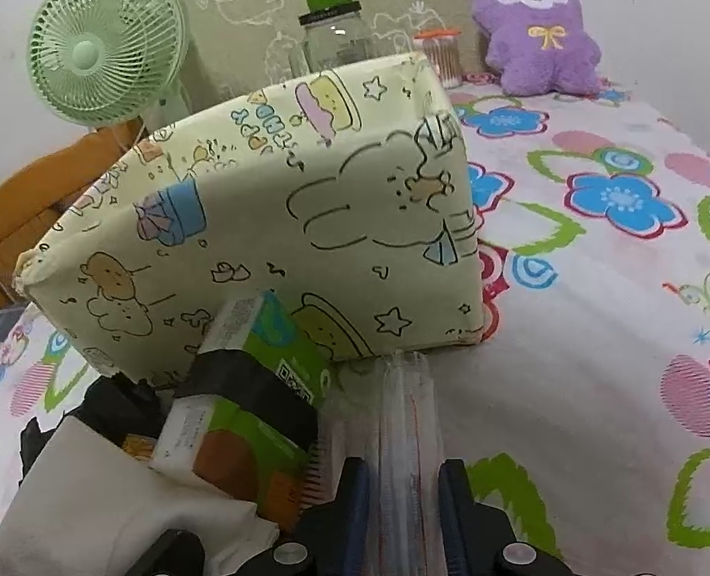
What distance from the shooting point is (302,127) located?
24.5cm

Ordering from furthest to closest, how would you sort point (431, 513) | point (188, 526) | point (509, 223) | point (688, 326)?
point (509, 223) > point (688, 326) > point (431, 513) > point (188, 526)

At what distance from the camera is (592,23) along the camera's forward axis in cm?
45.8

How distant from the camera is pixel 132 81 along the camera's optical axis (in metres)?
0.395

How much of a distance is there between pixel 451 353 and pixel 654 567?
11.6 centimetres

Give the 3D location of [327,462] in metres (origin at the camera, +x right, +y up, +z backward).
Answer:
(-0.011, -0.063, -0.148)

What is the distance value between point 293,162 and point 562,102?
0.396 m

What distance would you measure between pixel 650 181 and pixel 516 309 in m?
0.169

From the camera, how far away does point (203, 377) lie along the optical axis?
0.129 meters

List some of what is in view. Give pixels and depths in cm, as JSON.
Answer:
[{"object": "fuzzy purple plush toy", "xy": [535, 30], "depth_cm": 38.7}, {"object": "white tablecloth", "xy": [649, 376], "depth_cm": 13.6}]

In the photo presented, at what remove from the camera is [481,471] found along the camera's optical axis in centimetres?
13.0

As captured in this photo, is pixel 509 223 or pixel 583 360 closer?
pixel 583 360

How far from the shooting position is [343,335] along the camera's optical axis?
0.165 metres

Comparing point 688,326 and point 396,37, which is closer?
point 688,326

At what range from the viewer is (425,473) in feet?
0.434

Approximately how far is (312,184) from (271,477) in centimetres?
9.2

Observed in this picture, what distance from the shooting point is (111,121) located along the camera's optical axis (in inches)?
17.20

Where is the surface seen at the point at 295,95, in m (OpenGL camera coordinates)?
(-0.037, 0.116, -0.236)
